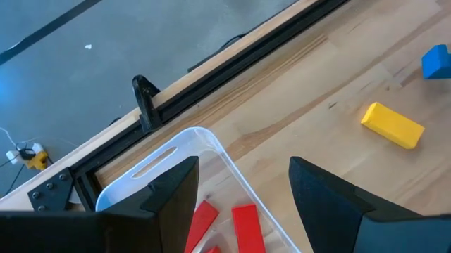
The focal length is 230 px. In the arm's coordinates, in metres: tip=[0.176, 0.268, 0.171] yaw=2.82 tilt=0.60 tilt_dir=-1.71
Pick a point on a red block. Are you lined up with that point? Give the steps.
Red block: at (244, 214)
Where the gripper would land if it went straight down: (253, 178)
Gap right in the picture ≈ -0.010 m
Gap up in the picture ≈ -0.041 m
Picture right, in the arm's axes = (cos(yaw), sin(yaw)) = (cos(2.82), sin(2.82)) = (-0.949, 0.316)
Picture up, in the arm's axes = (-sin(yaw), cos(yaw)) = (-0.316, -0.949)
Move = gap right × picture right + gap up × picture up = -0.010 × (-0.949, 0.316) + (-0.041) × (-0.316, -0.949) = (0.022, 0.036) m
Goal = tip + move = (0.176, 0.268) + (0.022, 0.036) = (0.198, 0.304) m
Distance to move = √(0.022² + 0.036²) = 0.042 m
Lined up (within 0.02 m)? 0.042 ≥ 0.02, so no
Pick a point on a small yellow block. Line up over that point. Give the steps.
Small yellow block: at (403, 131)
Where the gripper would land if it went straight down: (253, 178)
Gap right in the picture ≈ 0.179 m
Gap up in the picture ≈ 0.054 m
Picture right, in the arm's axes = (cos(yaw), sin(yaw)) = (cos(2.82), sin(2.82)) = (-0.949, 0.316)
Picture up, in the arm's axes = (-sin(yaw), cos(yaw)) = (-0.316, -0.949)
Move = gap right × picture right + gap up × picture up = 0.179 × (-0.949, 0.316) + 0.054 × (-0.316, -0.949) = (-0.187, 0.005) m
Goal = tip + move = (0.176, 0.268) + (-0.187, 0.005) = (-0.011, 0.273) m
Distance to move = √((-0.187)² + 0.005²) = 0.187 m
Lined up before the move (within 0.02 m)? 0.187 ≥ 0.02, so no
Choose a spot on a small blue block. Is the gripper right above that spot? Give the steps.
Small blue block: at (435, 60)
Where the gripper would land if it went straight down: (253, 178)
Gap right in the picture ≈ 0.217 m
Gap up in the picture ≈ 0.136 m
Picture right, in the arm's axes = (cos(yaw), sin(yaw)) = (cos(2.82), sin(2.82)) = (-0.949, 0.316)
Picture up, in the arm's axes = (-sin(yaw), cos(yaw)) = (-0.316, -0.949)
Move = gap right × picture right + gap up × picture up = 0.217 × (-0.949, 0.316) + 0.136 × (-0.316, -0.949) = (-0.249, -0.060) m
Goal = tip + move = (0.176, 0.268) + (-0.249, -0.060) = (-0.073, 0.208) m
Distance to move = √((-0.249)² + (-0.060)²) = 0.256 m
Lined up (within 0.02 m)? 0.256 ≥ 0.02, so no
